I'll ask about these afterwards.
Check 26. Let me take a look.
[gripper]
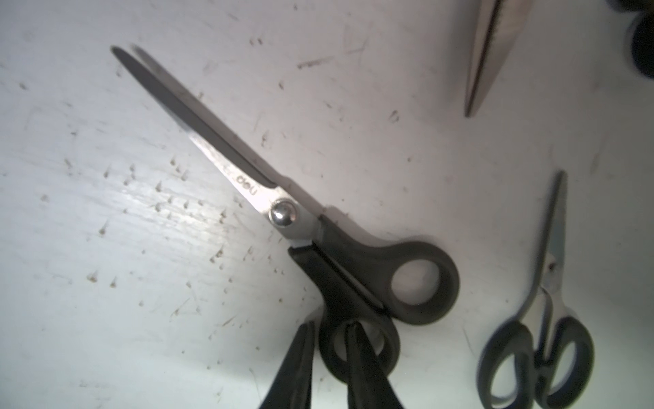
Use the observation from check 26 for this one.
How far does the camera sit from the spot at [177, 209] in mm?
75
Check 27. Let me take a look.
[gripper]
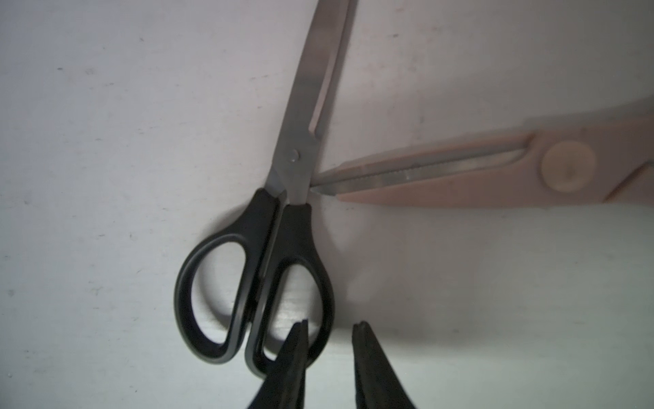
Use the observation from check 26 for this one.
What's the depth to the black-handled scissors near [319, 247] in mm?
82
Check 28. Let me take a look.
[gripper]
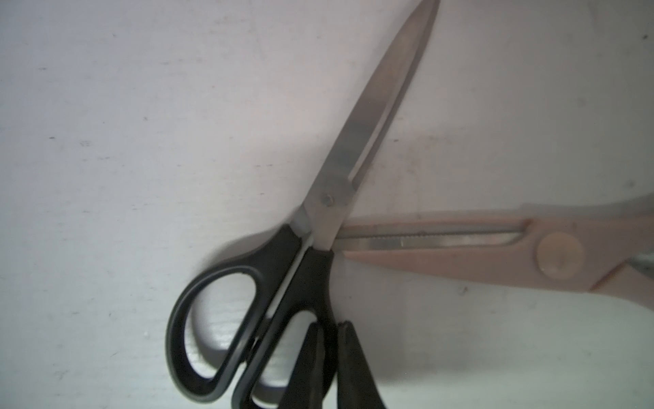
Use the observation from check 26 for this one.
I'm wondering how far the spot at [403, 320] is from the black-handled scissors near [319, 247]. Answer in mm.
45
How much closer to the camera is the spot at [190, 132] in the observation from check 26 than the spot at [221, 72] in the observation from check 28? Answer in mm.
20
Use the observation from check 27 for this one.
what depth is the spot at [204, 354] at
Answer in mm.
97
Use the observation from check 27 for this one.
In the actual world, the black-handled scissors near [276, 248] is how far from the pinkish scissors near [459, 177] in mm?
75
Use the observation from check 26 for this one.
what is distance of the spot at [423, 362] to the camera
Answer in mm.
104
